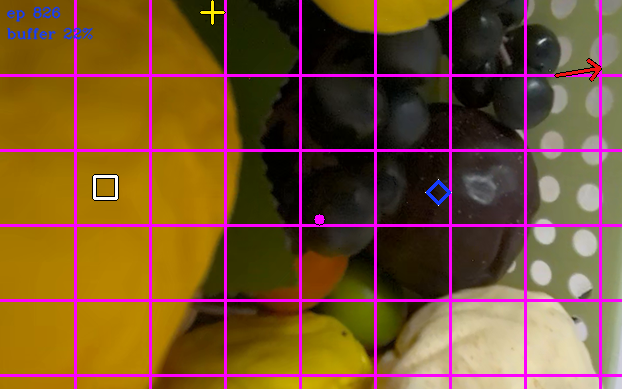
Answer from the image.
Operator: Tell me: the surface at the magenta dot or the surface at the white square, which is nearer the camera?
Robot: The surface at the white square.
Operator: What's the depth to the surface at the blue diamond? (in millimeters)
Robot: 120 millimetres.
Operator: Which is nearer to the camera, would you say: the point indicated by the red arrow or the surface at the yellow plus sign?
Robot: The surface at the yellow plus sign.
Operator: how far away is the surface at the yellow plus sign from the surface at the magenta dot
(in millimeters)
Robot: 45 millimetres.
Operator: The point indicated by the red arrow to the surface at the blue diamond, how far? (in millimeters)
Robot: 66 millimetres.
